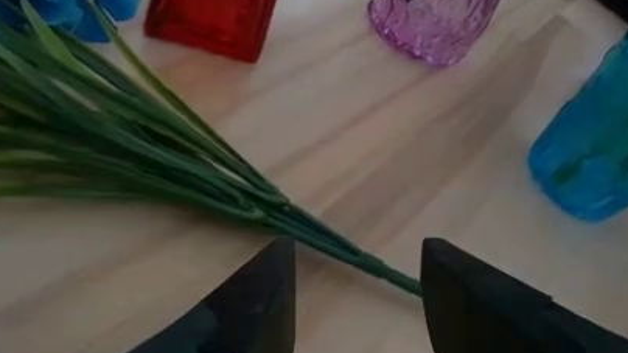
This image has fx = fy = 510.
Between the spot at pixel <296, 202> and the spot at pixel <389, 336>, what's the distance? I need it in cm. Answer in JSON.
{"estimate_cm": 5.9}
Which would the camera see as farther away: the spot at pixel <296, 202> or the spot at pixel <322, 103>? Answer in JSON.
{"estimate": "spot at pixel <322, 103>"}
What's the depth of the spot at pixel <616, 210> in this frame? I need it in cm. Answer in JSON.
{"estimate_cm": 25.4}
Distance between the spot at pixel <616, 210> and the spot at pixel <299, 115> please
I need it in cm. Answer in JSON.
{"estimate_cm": 16.9}
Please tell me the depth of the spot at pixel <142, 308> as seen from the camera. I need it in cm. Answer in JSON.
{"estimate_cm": 14.6}
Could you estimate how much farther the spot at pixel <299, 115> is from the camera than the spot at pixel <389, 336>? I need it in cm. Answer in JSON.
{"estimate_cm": 5.2}
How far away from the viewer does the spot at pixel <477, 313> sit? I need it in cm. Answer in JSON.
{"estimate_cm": 7.6}
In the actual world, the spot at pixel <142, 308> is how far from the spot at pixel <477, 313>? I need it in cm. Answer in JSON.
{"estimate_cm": 10.4}
